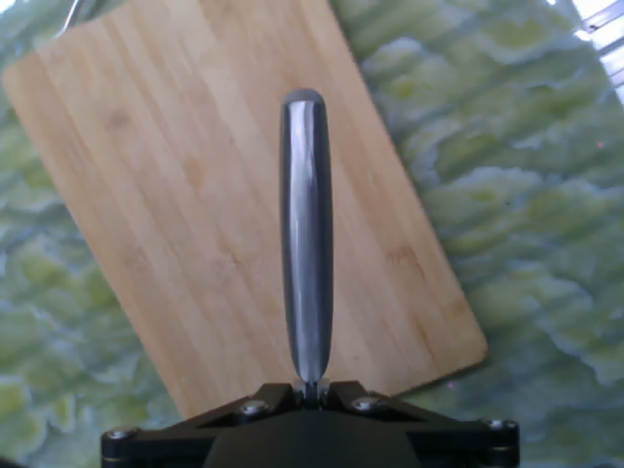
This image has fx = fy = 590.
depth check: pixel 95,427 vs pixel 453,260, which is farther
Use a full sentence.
Checking pixel 95,427 against pixel 453,260, the farther from the camera turns out to be pixel 95,427.
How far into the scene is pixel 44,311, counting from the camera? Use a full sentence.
The scene depth at pixel 44,311 is 47.9 centimeters.
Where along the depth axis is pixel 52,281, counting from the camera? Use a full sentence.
Pixel 52,281 lies at roughly 47.3 centimeters from the camera.
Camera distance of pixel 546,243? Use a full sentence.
From the look of it, pixel 546,243 is 40.4 centimeters from the camera.
